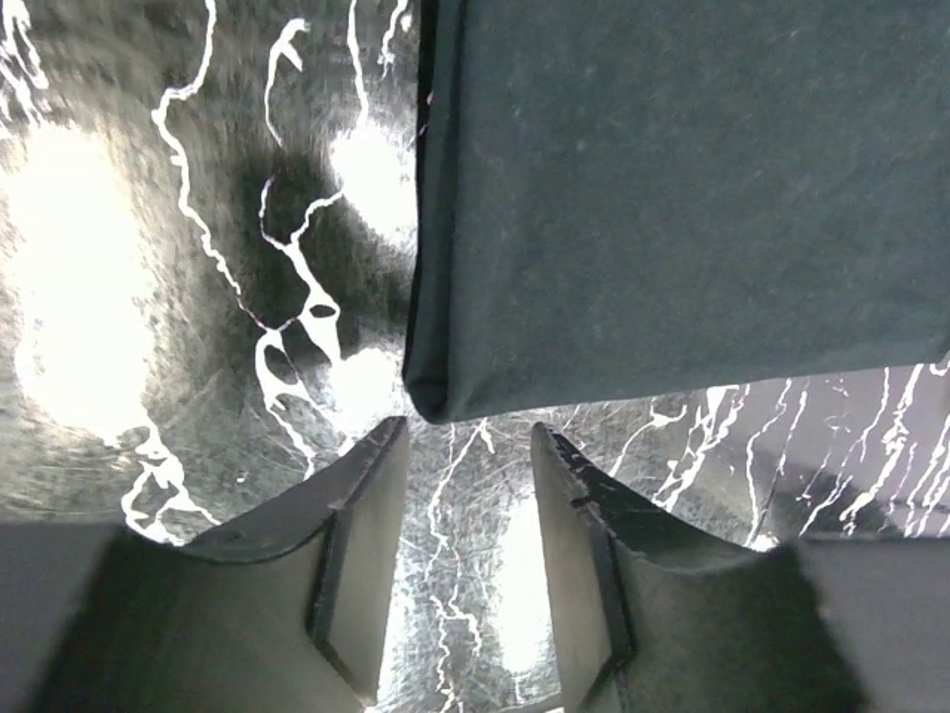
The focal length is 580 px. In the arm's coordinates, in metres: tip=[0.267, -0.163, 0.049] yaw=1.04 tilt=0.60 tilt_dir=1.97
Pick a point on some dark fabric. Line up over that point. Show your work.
Dark fabric: at (677, 196)
Going straight down, the gripper lands at: (427, 383)
Error right in the picture ≈ 0.079 m
Error up in the picture ≈ 0.055 m
Picture right, in the arm's axes = (cos(yaw), sin(yaw)) = (cos(1.04), sin(1.04)) = (0.506, 0.862)
Picture up, in the arm's axes = (-sin(yaw), cos(yaw)) = (-0.862, 0.506)
Move = error right × picture right + error up × picture up = 0.079 × (0.506, 0.862) + 0.055 × (-0.862, 0.506) = (-0.007, 0.096) m
Goal = tip + move = (0.267, -0.163) + (-0.007, 0.096) = (0.260, -0.067) m
Distance to move = √((-0.007)² + 0.096²) = 0.096 m
Lined up to begin with (within 0.02 m)? 0.096 ≥ 0.02, so no
